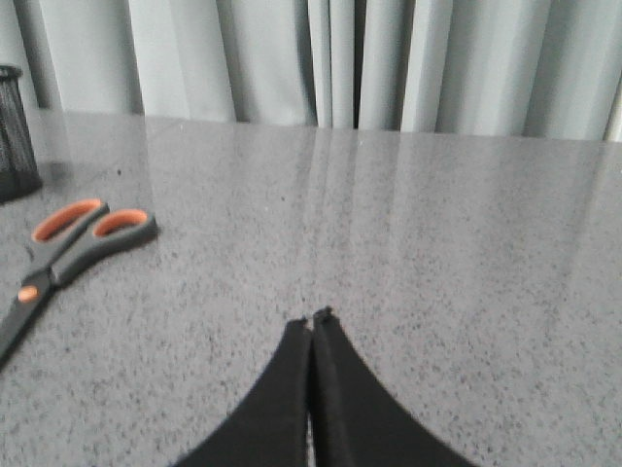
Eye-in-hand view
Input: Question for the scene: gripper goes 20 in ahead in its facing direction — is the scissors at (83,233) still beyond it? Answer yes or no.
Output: no
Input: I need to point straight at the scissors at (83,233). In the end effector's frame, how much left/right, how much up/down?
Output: It's 0.158 m left and 0.052 m down in the gripper's frame.
